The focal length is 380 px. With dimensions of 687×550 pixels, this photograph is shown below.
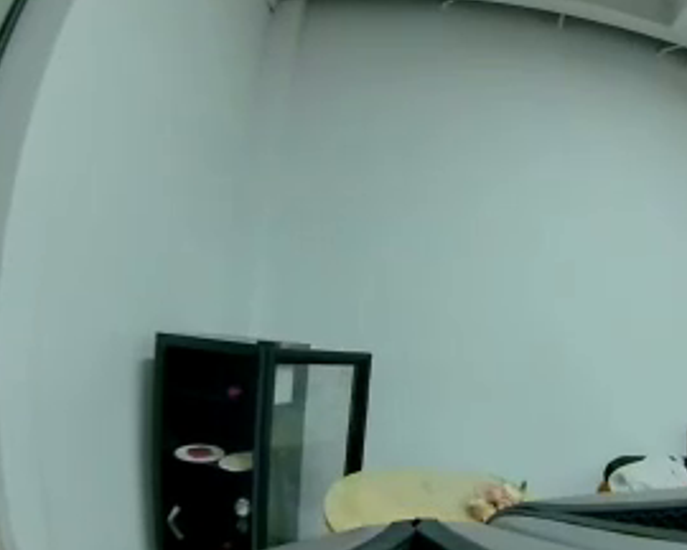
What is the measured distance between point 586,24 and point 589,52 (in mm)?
188

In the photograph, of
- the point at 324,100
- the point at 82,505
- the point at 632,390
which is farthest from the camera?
the point at 324,100

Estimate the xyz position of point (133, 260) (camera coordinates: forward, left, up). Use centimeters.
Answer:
(118.0, 66.2, 5.7)

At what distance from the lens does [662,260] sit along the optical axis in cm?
138.0

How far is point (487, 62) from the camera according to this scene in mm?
1659

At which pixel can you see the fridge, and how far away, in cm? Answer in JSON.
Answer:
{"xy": [212, 454], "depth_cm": 113.3}

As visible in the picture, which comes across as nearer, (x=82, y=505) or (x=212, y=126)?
(x=82, y=505)

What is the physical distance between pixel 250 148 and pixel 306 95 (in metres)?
0.366

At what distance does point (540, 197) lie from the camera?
1.529 meters

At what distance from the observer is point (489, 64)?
5.431 ft

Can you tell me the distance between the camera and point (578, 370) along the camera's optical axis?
4.598ft

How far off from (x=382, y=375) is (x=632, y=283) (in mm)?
1178

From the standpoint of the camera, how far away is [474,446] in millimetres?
1452

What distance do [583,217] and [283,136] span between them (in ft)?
4.584

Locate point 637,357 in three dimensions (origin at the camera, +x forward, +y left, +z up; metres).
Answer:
(1.351, -1.275, -0.330)

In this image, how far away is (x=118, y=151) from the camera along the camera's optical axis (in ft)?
3.529

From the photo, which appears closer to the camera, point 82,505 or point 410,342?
point 82,505

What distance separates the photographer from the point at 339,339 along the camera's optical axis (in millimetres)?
1620
